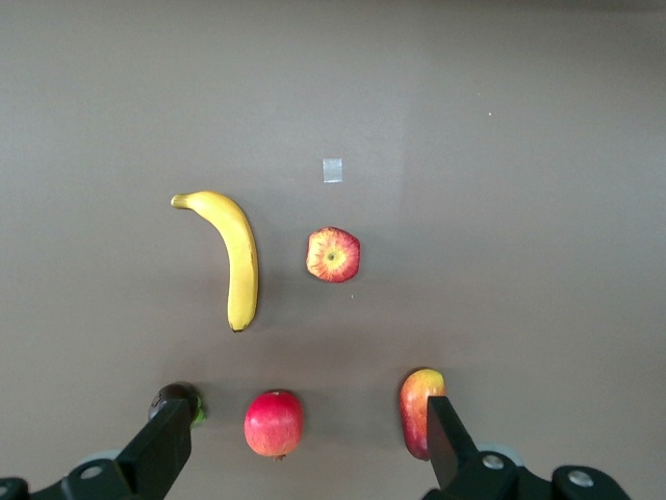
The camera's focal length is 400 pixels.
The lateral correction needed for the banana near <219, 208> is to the left.
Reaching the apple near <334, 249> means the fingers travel 0.008 m to the right, 0.041 m up and 0.317 m forward.
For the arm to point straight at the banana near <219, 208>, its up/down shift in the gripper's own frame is 0.089 m up.
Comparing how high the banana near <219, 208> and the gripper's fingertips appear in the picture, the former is higher.
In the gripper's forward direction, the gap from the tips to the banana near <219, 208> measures 0.340 m.
